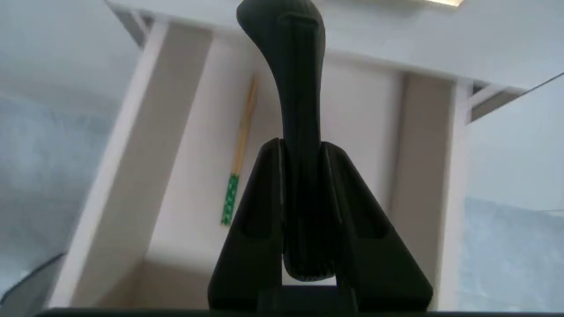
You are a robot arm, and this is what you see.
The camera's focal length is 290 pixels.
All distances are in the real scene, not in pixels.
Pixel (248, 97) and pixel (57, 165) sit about 0.62 m from each other.
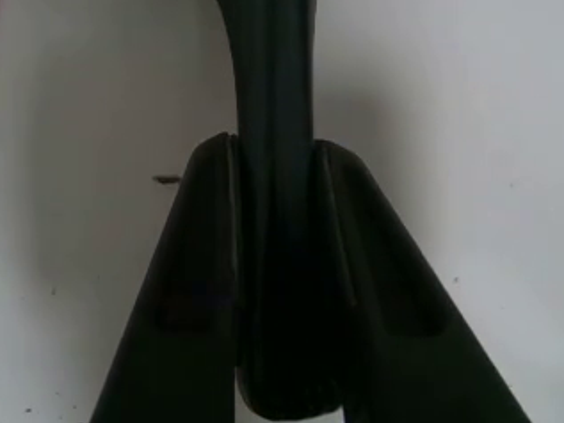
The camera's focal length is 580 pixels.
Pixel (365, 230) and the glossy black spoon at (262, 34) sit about 0.04 m from each other.
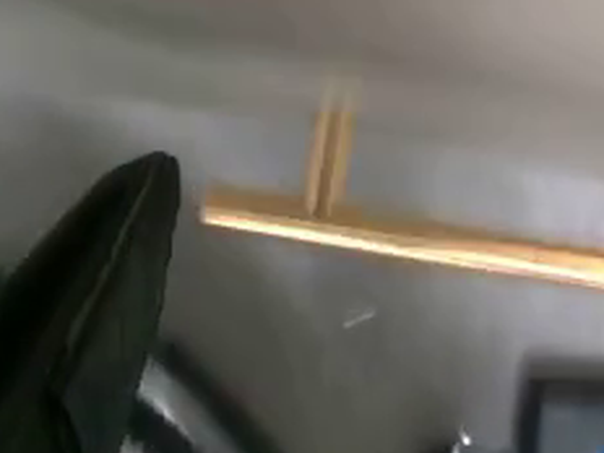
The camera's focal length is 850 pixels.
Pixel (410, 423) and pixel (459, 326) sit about 0.08 m from each other.
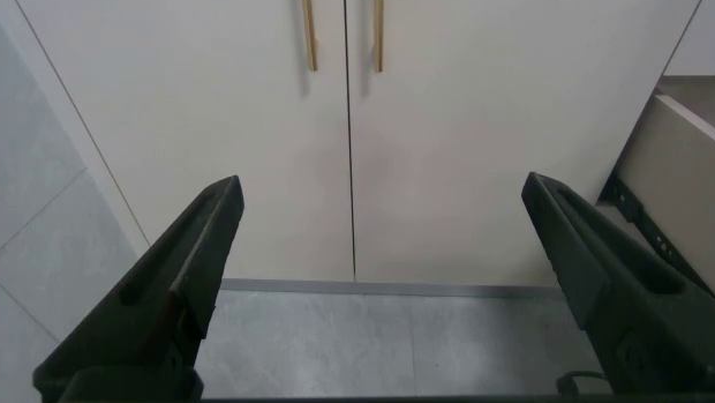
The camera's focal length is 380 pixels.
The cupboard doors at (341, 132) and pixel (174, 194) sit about 0.27 m from each other.
